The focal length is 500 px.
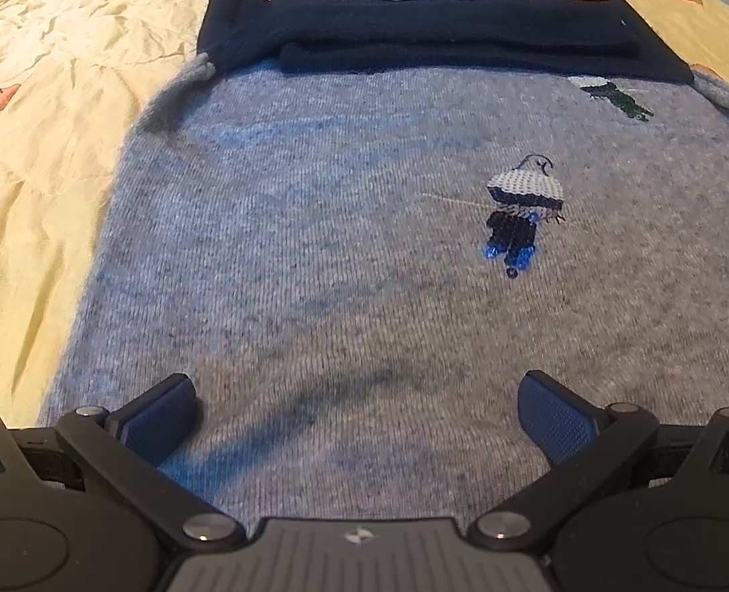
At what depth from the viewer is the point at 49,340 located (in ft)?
0.518

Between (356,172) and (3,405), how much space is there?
0.173 metres

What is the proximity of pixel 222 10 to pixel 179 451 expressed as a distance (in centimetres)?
33.3

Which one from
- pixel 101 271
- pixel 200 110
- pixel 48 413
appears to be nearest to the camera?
pixel 48 413

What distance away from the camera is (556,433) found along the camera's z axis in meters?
0.113

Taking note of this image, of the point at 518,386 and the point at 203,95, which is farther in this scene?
the point at 203,95

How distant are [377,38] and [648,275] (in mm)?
218

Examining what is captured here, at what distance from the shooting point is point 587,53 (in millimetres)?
317

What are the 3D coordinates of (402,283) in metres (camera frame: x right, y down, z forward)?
(0.013, -0.004, 0.176)

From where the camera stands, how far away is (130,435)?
0.319 ft

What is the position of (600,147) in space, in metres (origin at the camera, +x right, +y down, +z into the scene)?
(0.127, -0.077, 0.238)

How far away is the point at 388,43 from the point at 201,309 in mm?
219

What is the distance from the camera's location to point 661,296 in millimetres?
170

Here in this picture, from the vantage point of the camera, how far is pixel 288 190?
0.678ft

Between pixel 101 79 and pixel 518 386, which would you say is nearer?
pixel 518 386

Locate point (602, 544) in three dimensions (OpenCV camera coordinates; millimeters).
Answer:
(31, 33, 54)

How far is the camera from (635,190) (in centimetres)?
21.4

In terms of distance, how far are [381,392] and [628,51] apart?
34.3 centimetres

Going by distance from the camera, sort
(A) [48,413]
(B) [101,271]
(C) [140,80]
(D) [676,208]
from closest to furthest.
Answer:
1. (A) [48,413]
2. (B) [101,271]
3. (D) [676,208]
4. (C) [140,80]

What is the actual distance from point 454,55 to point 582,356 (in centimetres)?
21.9

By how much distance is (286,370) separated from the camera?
152 millimetres

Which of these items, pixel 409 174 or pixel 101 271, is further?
pixel 409 174

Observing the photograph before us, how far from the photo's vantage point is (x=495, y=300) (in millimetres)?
172
